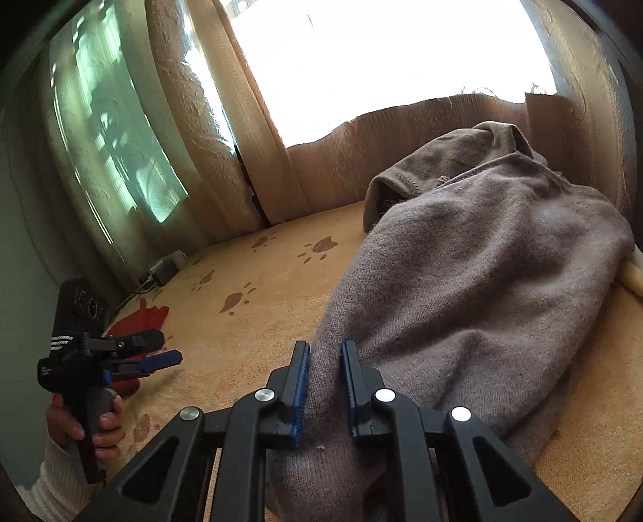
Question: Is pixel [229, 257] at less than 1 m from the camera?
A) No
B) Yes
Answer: B

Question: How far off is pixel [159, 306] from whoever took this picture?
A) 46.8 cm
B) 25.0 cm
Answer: A

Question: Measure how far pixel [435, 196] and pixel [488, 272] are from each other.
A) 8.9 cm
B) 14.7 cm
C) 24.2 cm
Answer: A

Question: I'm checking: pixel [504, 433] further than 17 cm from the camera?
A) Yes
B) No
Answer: B

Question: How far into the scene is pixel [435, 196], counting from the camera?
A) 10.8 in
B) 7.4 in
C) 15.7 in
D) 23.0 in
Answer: B

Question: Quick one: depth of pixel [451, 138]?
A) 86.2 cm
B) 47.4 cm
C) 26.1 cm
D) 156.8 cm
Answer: C

